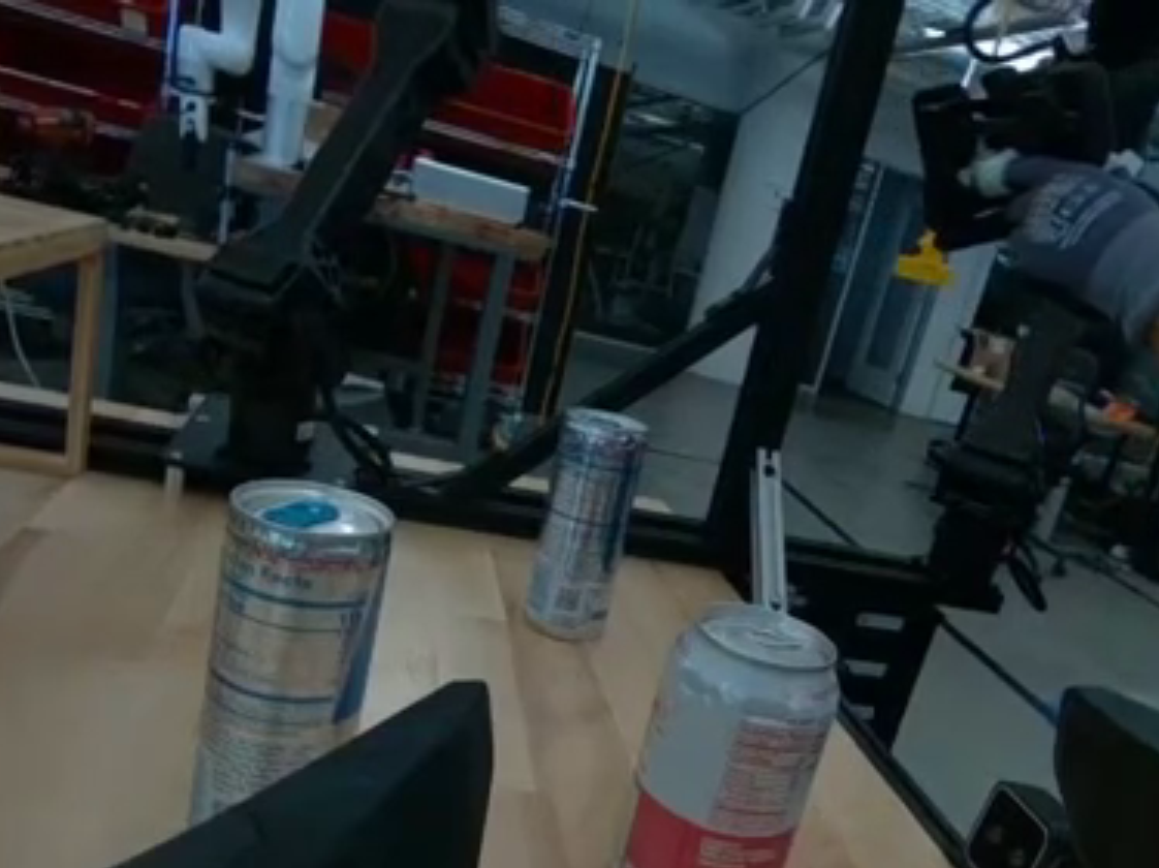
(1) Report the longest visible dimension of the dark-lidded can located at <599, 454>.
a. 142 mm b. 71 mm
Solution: a
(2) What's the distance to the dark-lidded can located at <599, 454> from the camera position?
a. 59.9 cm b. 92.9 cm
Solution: a
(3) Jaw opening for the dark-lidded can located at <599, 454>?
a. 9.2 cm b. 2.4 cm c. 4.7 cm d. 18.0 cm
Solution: c
